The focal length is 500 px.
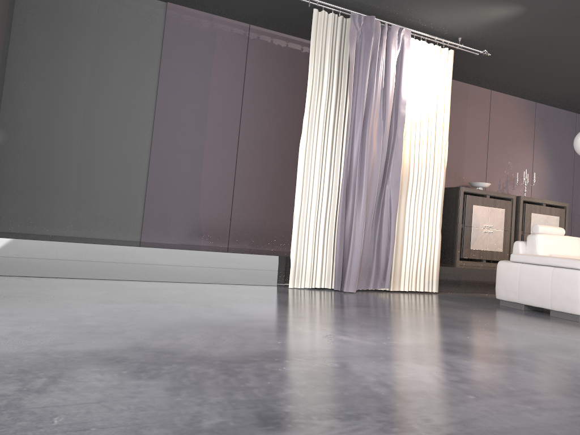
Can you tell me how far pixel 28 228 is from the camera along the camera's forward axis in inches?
197

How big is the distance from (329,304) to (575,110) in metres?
6.67

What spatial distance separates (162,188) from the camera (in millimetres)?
5566

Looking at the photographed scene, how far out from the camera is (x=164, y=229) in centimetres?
556

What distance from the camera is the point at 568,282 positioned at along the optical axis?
4.40 meters

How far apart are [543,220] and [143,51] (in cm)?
613

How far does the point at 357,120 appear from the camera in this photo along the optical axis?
514 centimetres

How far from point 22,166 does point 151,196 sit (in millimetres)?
1290

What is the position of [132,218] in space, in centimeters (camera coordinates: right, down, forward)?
(-171, 28, 544)

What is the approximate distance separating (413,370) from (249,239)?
155 inches

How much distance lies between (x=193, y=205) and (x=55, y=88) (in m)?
1.88

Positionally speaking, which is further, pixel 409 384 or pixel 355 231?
pixel 355 231

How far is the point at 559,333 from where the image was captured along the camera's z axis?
142 inches

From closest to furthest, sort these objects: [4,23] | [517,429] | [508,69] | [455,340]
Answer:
[517,429] < [455,340] < [4,23] < [508,69]

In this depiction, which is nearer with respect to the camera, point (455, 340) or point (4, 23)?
point (455, 340)

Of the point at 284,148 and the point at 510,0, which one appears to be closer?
the point at 510,0

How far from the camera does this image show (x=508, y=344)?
9.88 feet

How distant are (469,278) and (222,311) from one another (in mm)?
3887

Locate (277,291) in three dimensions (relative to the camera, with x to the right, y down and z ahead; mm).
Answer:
(-111, 903, 4591)

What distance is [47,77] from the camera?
16.8 ft

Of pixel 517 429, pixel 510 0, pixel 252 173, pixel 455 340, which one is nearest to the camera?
pixel 517 429

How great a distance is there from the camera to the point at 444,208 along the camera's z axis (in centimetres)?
716

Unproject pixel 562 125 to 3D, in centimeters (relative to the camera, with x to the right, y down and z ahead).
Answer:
(459, -113, 844)
